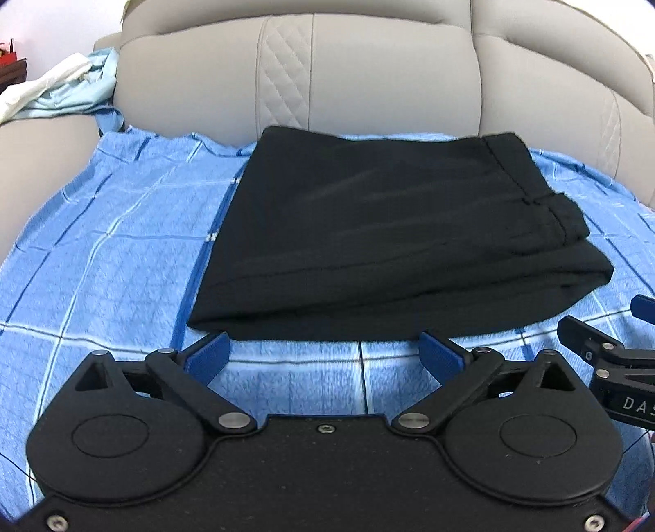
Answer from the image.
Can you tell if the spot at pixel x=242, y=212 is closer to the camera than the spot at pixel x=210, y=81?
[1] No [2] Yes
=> [2] Yes
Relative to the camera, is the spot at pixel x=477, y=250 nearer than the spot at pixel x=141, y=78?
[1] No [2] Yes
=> [2] Yes
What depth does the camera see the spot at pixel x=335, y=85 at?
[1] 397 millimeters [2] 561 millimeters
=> [1] 397 millimeters
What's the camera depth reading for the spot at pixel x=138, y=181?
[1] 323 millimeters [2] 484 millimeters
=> [1] 323 millimeters
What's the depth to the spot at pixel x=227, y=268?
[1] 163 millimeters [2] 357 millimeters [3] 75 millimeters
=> [1] 163 millimeters
